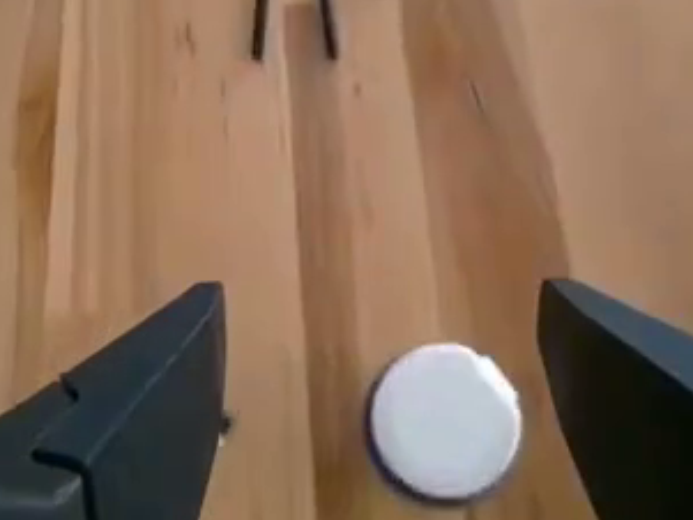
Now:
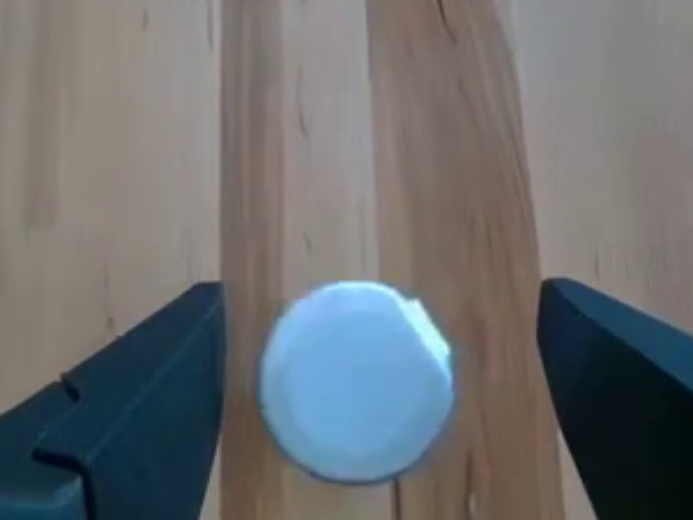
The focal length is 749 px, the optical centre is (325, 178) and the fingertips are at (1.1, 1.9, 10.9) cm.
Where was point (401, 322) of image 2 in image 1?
[477, 375]
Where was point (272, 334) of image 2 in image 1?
[378, 388]
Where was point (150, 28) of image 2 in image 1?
[230, 136]
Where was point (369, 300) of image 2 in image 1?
[450, 359]
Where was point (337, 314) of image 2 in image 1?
[425, 371]
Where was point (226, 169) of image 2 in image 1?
[304, 252]
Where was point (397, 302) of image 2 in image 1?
[472, 359]
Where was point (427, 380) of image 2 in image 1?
[500, 420]
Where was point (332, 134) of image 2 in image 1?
[393, 218]
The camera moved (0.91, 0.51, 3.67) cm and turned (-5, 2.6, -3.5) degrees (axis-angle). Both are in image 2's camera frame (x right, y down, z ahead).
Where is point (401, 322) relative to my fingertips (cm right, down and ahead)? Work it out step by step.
Same point in image 1: (477, 375)
Lens distortion: small
Corrected for the turn = (477, 375) rotated by (5, -2.6, 3.5) degrees = (429, 313)
Parallax in x = 429 - 401 = 28 px
Pixels from centre = 429 - 325 = 104 px
Depth = (focal length · move right - pixels from centre · move ahead) / parallax = (749 · 0.91 - 104 · 3.67) / 28 = (681.59 - 381.68) / 28 = 299.91 / 28 = 10.7 cm
Right of the camera = (x - centre x) · depth / focal length = (401 - 325) · 10.7 / 749 = 1.1 cm
Down from the camera = (y - centre y) · depth / focal length = (322 - 178) · 10.7 / 749 = 2.1 cm
Offset = (right, down, depth) - fingertips = (1.1, 2.1, 10.7) - (1.1, 1.9, 10.9) = (0.0, 0.2, -0.2) cm
Is that point where the fingertips would close? yes
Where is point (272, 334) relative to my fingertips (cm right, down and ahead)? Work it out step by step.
Same point in image 1: (378, 388)
Lens distortion: small
Corrected for the turn = (378, 388) rotated by (5, -2.6, 3.5) degrees = (333, 320)
Parallax in x = 333 - 272 = 61 px
Pixels from centre = 333 - 325 = 8 px
Depth = (focal length · move right - pixels from centre · move ahead) / parallax = (749 · 0.91 - 8 · 3.67) / 61 = (681.59 - 29.36) / 61 = 652.23 / 61 = 10.7 cm
Right of the camera = (x - centre x) · depth / focal length = (272 - 325) · 10.7 / 749 = -0.8 cm
Down from the camera = (y - centre y) · depth / focal length = (334 - 178) · 10.7 / 749 = 2.2 cm
Offset = (right, down, depth) - fingertips = (-0.8, 2.2, 10.7) - (1.1, 1.9, 10.9) = (-1.9, 0.3, -0.2) cm
Is that point where the fingertips would close? yes
